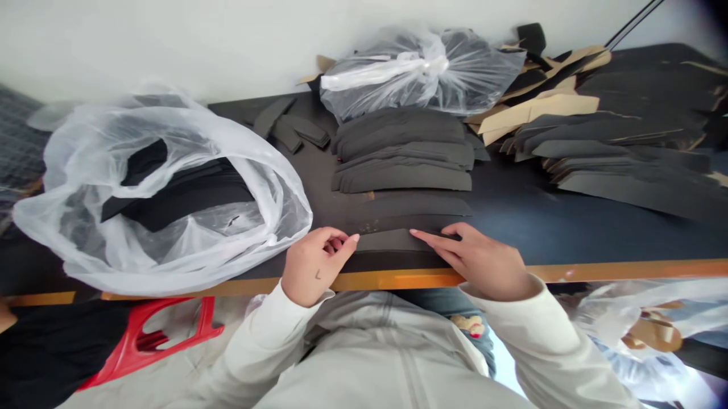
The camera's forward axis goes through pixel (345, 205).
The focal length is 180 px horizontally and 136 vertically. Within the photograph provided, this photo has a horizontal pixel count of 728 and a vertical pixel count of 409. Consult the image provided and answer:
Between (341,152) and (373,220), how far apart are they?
168 mm

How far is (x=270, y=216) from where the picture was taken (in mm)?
289

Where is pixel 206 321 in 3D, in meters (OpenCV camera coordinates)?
(-0.680, 0.752, 0.885)

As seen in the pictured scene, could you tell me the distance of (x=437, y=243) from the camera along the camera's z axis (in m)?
0.247

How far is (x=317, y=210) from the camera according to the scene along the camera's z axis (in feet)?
1.062

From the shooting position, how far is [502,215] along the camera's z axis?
11.32 inches

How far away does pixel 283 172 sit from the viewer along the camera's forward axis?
0.310m

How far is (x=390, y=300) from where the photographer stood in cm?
35.4

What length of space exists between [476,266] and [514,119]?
0.342m

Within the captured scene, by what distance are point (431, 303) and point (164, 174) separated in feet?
1.853

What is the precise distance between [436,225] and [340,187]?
7.03 inches

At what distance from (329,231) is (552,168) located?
1.262 feet

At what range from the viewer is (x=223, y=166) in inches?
12.49

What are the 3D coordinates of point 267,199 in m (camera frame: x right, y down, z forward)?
(-0.130, -0.012, 0.297)

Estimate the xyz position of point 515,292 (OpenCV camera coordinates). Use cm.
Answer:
(18.3, 12.6, 19.7)

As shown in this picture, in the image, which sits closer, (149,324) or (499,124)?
(499,124)

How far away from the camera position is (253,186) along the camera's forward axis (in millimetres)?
303

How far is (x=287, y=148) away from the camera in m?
0.387

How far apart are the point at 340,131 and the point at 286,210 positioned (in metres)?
0.205
